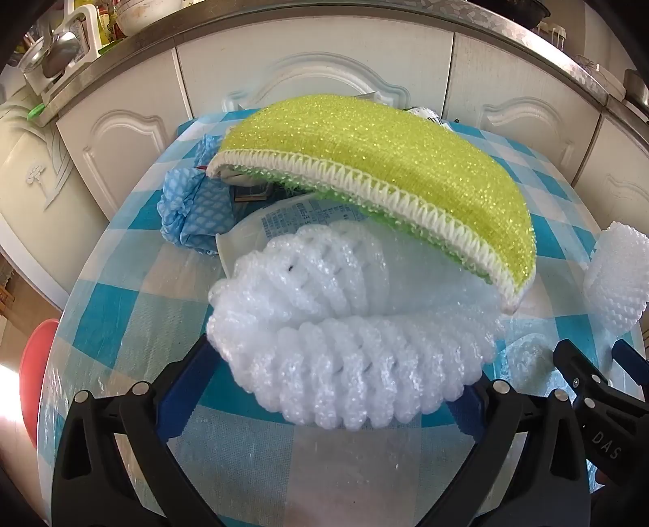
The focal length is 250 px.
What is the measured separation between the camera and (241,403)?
4.09 inches

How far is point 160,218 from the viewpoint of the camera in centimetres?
18.1

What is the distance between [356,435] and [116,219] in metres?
0.274

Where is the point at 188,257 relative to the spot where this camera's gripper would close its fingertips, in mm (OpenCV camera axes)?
(-92, -40, 26)

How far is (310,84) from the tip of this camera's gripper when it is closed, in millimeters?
337

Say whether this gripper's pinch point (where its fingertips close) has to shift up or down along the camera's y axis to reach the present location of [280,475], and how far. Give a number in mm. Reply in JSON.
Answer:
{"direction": "down", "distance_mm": 63}

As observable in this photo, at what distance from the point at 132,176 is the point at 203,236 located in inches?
18.84

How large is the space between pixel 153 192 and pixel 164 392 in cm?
21.9

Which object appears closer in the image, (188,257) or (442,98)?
(188,257)

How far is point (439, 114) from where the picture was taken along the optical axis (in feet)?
1.017

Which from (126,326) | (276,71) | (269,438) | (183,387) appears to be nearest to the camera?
(183,387)

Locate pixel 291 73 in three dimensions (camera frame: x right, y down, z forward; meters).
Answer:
(-0.042, -0.274, 0.277)

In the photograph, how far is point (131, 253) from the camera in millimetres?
160

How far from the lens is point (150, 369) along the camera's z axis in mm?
110

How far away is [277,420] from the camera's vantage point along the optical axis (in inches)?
3.92

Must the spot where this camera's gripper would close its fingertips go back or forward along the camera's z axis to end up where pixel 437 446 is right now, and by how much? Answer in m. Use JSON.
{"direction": "back", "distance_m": 0.042}

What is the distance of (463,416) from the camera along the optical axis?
0.067 m

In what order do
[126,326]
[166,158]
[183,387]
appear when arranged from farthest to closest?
[166,158]
[126,326]
[183,387]

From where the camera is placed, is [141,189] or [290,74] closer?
[141,189]

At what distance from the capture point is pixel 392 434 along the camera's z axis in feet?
0.310

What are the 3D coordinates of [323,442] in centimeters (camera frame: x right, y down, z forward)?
(0.1, 8.2, 9.4)

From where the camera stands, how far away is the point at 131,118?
0.299 m

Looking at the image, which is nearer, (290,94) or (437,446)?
(437,446)

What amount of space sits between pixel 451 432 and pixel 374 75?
400mm

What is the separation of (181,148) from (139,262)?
7.28 inches

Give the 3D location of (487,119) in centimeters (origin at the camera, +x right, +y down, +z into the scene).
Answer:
(28.2, -24.5, 29.4)

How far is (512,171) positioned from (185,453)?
1.331 feet
